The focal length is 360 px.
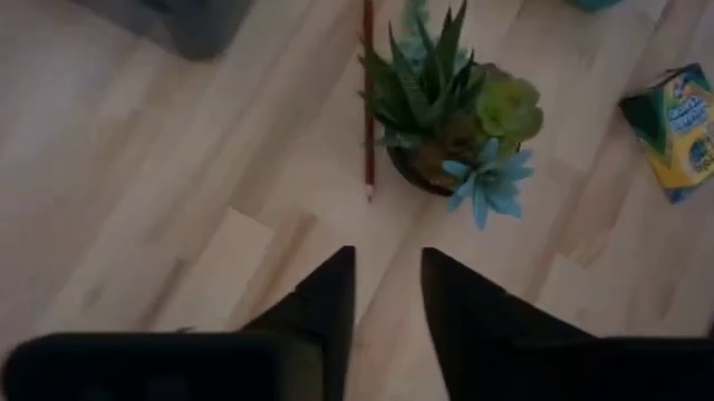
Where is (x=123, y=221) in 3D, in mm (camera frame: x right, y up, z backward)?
(-172, -13, -261)

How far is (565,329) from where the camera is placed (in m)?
0.062

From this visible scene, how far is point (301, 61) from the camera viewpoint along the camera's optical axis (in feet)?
0.964

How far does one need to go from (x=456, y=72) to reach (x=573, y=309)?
255mm

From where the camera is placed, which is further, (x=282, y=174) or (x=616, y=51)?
(x=616, y=51)

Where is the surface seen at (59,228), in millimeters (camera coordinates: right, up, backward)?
(-211, -18, -252)

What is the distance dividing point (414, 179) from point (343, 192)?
0.061 meters

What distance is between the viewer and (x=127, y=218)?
26.1 cm

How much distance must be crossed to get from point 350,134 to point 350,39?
81mm

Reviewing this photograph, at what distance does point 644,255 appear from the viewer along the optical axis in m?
0.354

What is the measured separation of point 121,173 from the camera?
0.262m

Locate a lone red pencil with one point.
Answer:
(370, 163)

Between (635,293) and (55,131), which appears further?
(635,293)

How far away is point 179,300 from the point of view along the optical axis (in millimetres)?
265

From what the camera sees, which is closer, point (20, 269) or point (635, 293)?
point (20, 269)

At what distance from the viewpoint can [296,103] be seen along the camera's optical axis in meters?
0.291

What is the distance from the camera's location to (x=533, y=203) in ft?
1.087
